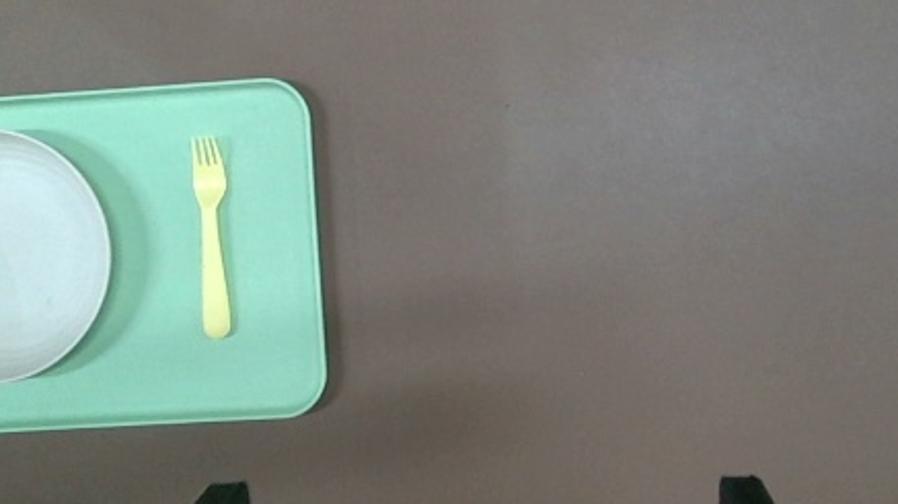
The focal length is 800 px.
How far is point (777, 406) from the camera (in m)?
0.614
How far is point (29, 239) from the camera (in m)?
0.628
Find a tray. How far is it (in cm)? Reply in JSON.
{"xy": [144, 367], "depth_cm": 62.8}
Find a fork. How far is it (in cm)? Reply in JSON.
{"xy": [208, 165], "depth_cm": 62.6}
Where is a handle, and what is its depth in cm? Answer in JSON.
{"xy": [216, 315], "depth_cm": 62.5}
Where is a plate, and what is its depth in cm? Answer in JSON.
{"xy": [29, 249], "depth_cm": 62.8}
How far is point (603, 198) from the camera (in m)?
0.618
